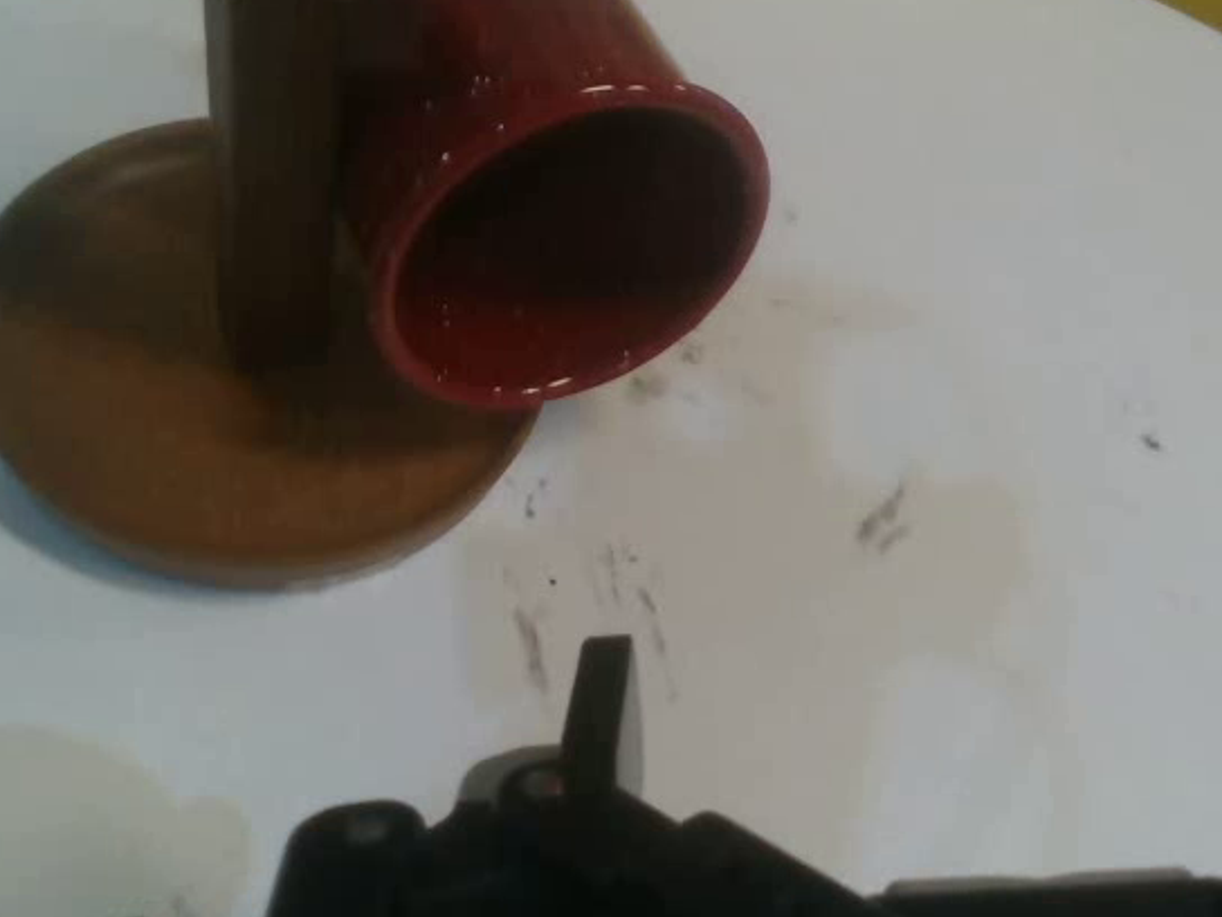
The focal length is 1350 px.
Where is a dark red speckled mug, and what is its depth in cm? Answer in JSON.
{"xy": [555, 201], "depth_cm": 38.0}
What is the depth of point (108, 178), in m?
0.38
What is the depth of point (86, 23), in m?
0.43
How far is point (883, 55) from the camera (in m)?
0.53
